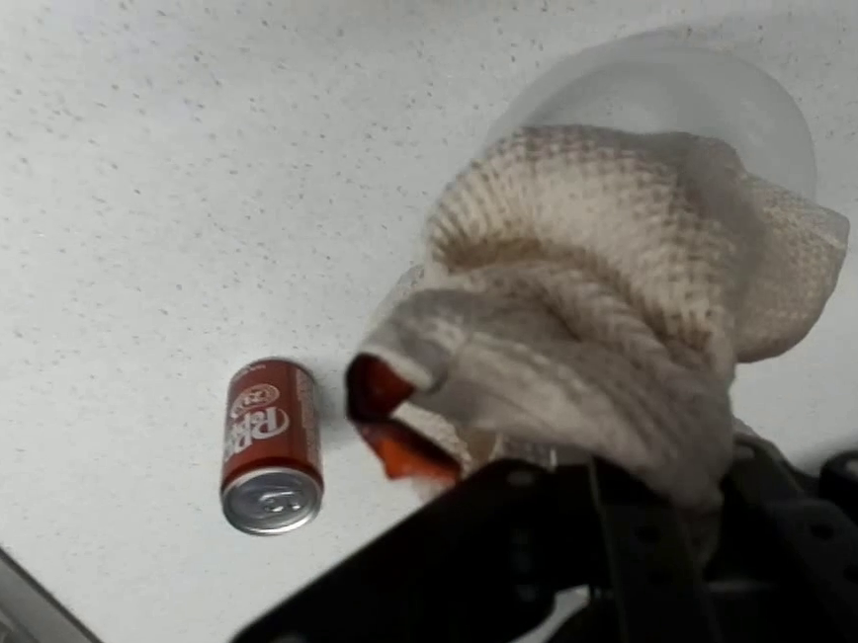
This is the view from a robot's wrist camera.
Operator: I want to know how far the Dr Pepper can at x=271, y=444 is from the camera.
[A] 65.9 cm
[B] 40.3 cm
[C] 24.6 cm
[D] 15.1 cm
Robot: B
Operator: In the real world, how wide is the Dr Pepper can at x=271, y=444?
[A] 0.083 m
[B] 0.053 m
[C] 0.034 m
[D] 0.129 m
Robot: B
